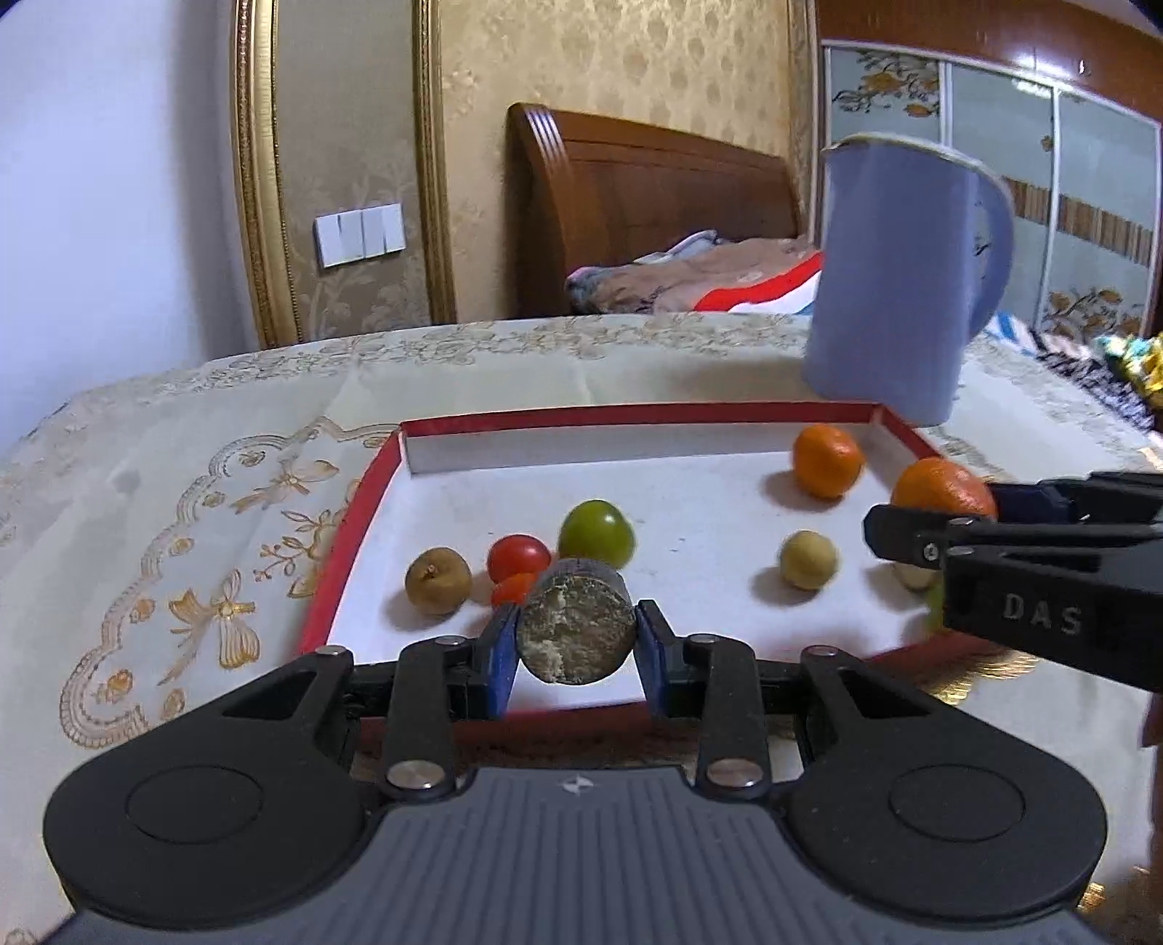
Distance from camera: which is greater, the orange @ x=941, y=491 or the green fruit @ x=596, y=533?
the green fruit
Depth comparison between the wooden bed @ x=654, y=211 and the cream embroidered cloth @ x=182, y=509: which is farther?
the wooden bed
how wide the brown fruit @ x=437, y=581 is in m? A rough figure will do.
~0.03 m
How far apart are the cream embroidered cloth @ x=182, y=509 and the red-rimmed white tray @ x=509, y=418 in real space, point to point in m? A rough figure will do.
~0.23 m
